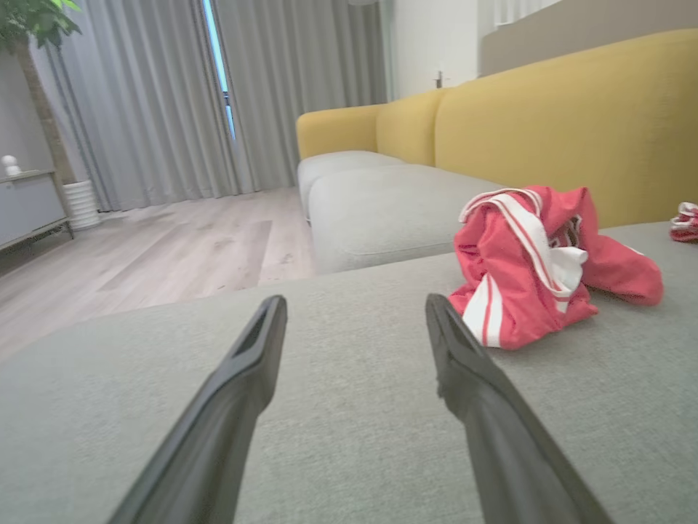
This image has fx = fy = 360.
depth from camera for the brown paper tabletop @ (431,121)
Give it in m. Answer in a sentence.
I can't tell, because I don't see any brown paper tabletop.
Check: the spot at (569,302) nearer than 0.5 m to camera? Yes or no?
Yes
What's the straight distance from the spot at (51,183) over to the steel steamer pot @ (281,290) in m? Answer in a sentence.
This photo doesn't show any steel steamer pot.
